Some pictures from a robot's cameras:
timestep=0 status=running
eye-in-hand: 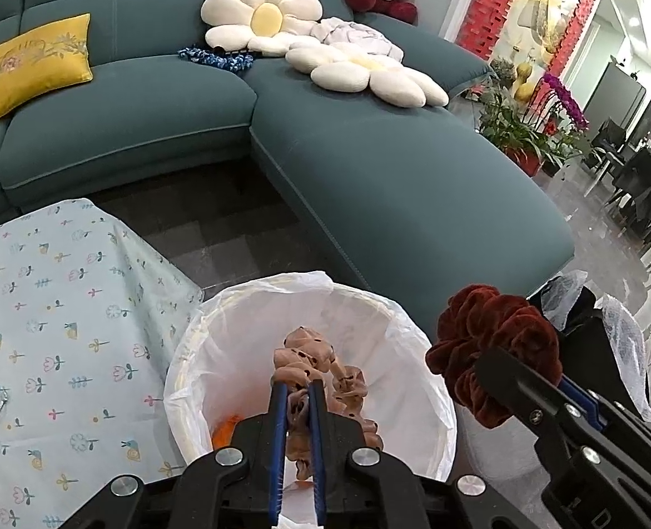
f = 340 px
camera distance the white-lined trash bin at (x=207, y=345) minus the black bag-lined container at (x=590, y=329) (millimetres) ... -384
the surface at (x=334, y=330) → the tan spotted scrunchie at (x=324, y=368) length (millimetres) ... 255
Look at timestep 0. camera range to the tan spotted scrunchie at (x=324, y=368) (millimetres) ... 137
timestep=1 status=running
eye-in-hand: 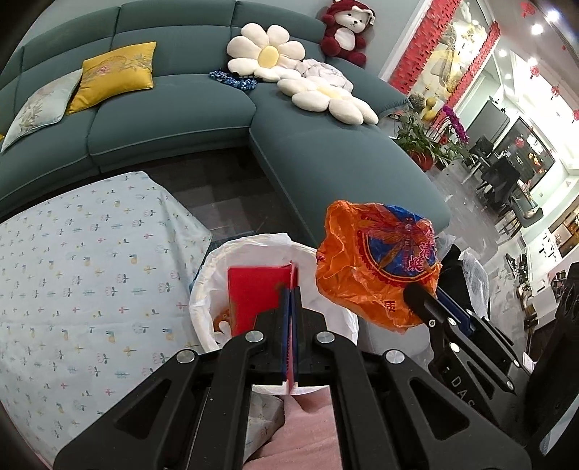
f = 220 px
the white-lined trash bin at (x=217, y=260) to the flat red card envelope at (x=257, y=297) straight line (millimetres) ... 199
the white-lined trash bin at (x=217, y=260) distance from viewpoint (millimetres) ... 317
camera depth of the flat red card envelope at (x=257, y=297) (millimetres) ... 137
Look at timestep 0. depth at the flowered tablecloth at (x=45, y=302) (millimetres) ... 270
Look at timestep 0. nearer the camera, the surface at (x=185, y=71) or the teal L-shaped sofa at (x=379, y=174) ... teal L-shaped sofa at (x=379, y=174)
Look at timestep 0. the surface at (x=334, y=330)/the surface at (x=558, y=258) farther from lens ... surface at (x=558, y=258)
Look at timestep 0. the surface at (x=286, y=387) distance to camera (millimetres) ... 109
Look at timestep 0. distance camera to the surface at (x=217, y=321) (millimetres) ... 290
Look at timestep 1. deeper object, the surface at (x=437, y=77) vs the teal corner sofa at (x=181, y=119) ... surface at (x=437, y=77)
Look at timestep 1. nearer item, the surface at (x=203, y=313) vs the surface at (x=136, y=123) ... surface at (x=203, y=313)
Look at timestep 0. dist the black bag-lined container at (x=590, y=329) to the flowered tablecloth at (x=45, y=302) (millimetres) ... 1048
